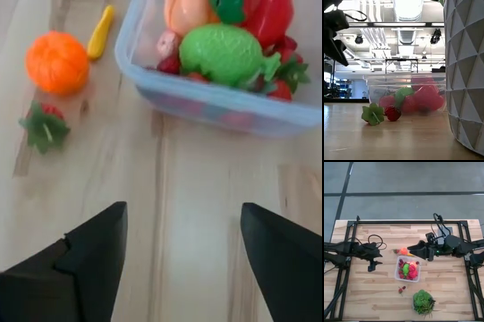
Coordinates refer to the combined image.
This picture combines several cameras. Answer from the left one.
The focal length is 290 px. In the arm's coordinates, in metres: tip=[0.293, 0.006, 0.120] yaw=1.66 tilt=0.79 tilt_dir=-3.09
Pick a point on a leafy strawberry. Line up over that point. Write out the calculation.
Leafy strawberry: pixel (46, 125)
Going straight down, the gripper lands at: (166, 257)
Offset right in the image ≈ -0.094 m
Offset up in the image ≈ 0.093 m
Image right, in the arm's axes = (cos(yaw), sin(yaw)) = (cos(1.66), sin(1.66)) = (-0.089, 0.996)
Image up, in the arm's axes = (-sin(yaw), cos(yaw)) = (-0.996, -0.089)
Move = offset right × image right + offset up × image up = -0.094 × (-0.089, 0.996) + 0.093 × (-0.996, -0.089) = (-0.084, -0.102) m
Target = tip + move = (0.293, 0.006) + (-0.084, -0.102) = (0.209, -0.096) m
Distance to move = √((-0.084)² + (-0.102)²) = 0.132 m
Lined up to begin with (within 0.02 m)? 0.132 ≥ 0.02, so no
